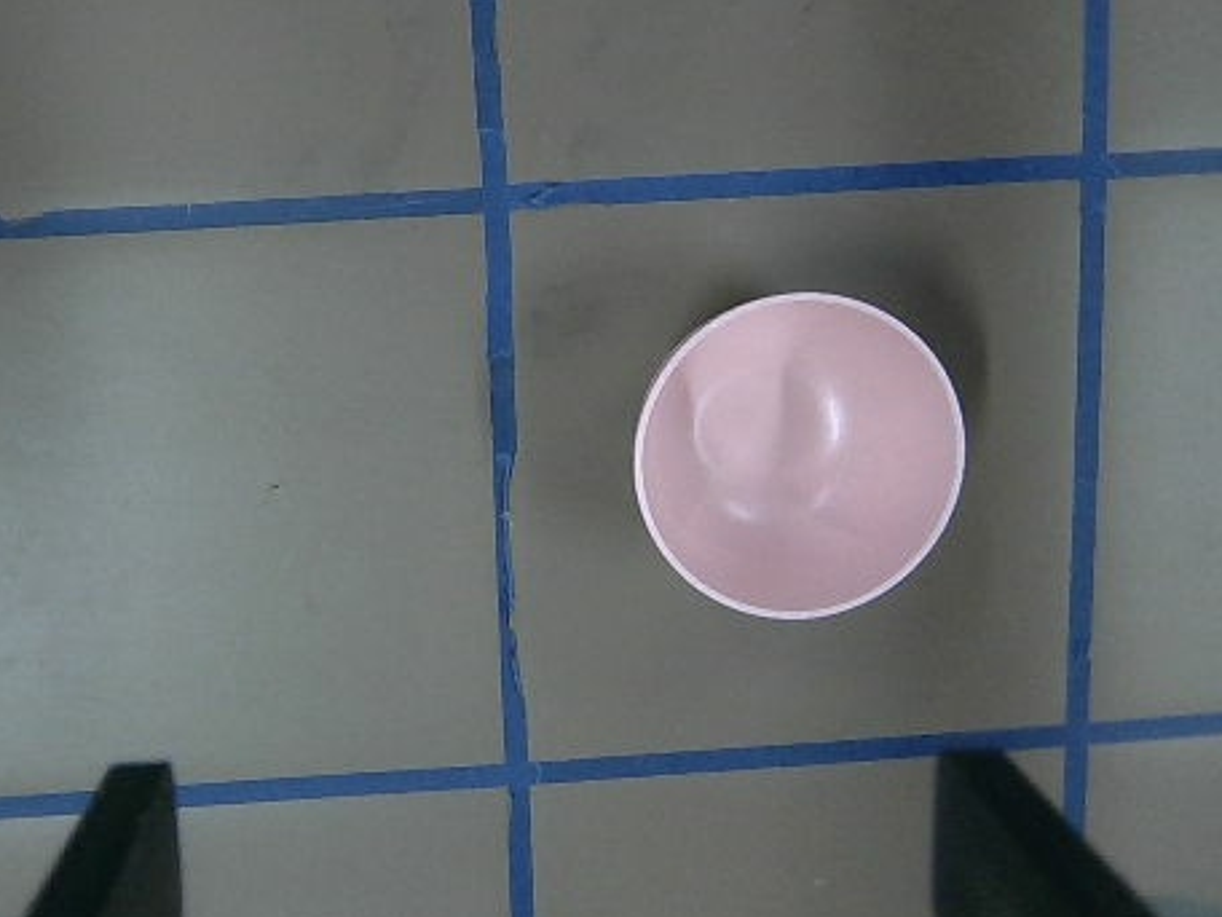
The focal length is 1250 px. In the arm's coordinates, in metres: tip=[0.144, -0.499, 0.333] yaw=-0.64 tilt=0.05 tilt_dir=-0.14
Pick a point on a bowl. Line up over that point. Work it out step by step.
Bowl: pixel (799, 438)
Spot straight below the gripper: (458, 417)
Offset right in the picture: about 0.135 m
Offset up in the picture: about -0.012 m
Picture right, in the arm's axes = (cos(yaw), sin(yaw)) = (cos(-0.64), sin(-0.64)) = (0.802, -0.597)
Picture up, in the arm's axes = (-sin(yaw), cos(yaw)) = (0.597, 0.802)
Move = offset right * picture right + offset up * picture up = 0.135 * (0.802, -0.597) + (-0.012) * (0.597, 0.802) = (0.101, -0.090) m
Target = tip + move = (0.144, -0.499) + (0.101, -0.090) = (0.245, -0.589) m
Distance to move = sqrt(0.101^2 + (-0.090)^2) = 0.135 m
Already lined up (within 0.02 m)? 0.135 >= 0.02, so no
